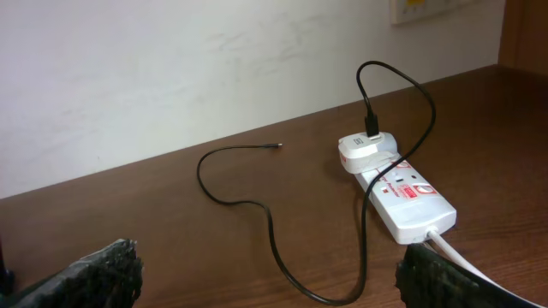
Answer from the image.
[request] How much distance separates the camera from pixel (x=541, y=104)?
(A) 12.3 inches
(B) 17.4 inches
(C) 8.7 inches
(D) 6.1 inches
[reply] B
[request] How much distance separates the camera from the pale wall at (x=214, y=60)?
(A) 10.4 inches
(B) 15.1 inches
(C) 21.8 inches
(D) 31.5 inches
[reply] C
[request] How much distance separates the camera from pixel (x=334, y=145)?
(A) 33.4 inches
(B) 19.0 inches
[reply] B
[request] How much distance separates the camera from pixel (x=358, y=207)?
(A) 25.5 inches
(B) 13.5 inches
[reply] B
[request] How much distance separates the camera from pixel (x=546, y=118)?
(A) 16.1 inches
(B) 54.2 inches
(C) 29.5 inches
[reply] A
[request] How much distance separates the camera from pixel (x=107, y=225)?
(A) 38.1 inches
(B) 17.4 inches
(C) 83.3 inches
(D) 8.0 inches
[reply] B
